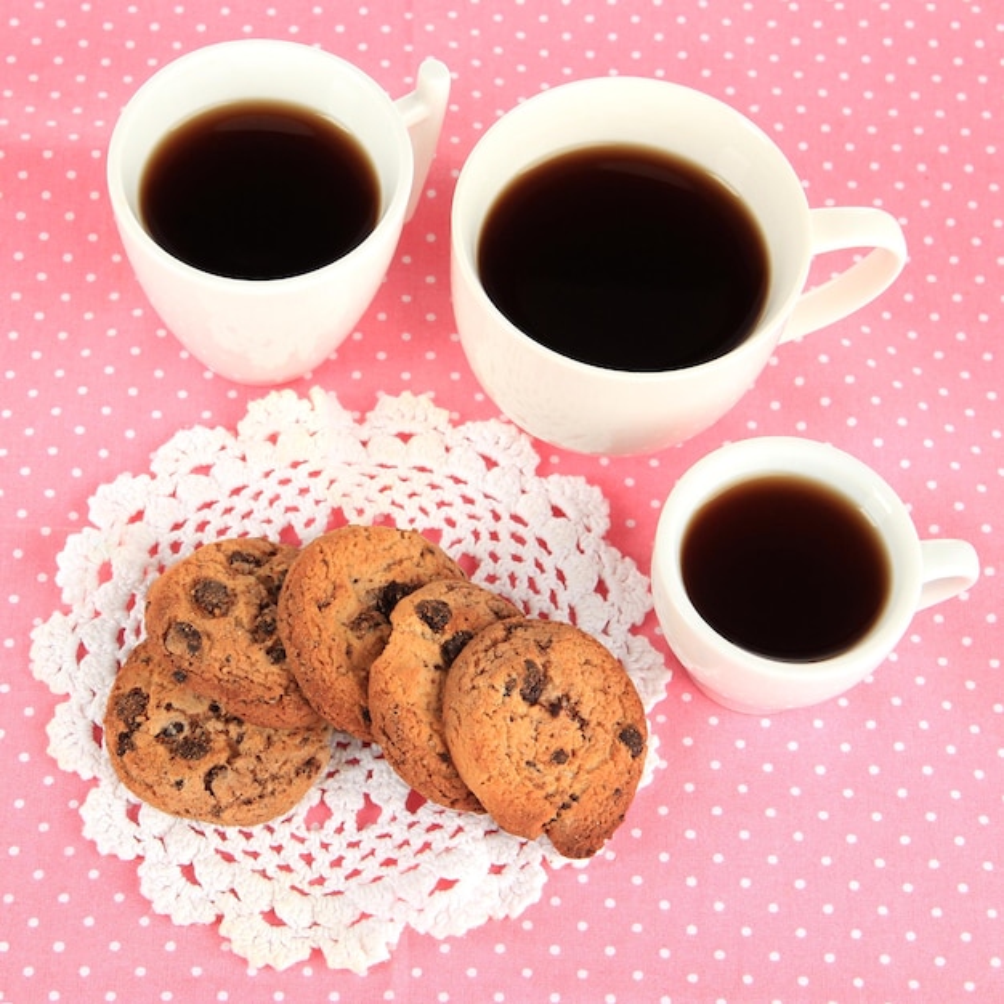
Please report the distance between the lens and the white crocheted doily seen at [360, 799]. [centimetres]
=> Depth: 51.9 centimetres.
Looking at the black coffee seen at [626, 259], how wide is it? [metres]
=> I'd put it at 0.079 metres.
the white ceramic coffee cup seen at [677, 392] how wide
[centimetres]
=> Close to 11.9 centimetres.
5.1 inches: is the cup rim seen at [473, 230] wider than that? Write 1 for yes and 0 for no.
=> 0
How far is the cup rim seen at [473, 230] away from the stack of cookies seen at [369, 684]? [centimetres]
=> They're about 12.5 centimetres apart.
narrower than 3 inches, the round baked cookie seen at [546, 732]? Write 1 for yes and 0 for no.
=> 1
